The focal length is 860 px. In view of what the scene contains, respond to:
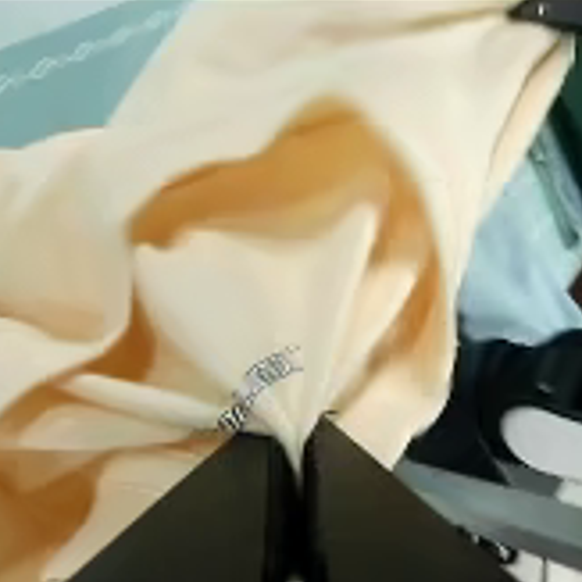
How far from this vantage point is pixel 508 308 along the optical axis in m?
0.708

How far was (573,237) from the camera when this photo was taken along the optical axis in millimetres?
895

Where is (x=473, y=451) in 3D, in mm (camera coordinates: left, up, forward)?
(-124, -110, 580)

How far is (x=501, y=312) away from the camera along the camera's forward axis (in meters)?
0.700

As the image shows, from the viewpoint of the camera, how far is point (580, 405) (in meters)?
0.519

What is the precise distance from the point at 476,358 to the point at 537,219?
12.18 inches

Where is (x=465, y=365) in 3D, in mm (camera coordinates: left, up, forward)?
(-122, -52, 594)

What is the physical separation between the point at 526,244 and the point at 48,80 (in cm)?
45.8

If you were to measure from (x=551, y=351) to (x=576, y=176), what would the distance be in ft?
1.370

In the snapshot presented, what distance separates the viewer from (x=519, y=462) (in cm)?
57.1

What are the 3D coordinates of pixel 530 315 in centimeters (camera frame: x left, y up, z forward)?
(-20.3, -2.1, 72.5)

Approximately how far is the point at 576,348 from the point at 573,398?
0.035 m

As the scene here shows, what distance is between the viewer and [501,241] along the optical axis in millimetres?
741

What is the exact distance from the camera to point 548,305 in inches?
29.77

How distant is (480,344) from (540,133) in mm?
360

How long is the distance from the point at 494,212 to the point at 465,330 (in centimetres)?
12.4

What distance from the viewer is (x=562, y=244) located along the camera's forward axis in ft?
2.886

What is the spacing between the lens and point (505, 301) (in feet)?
2.326
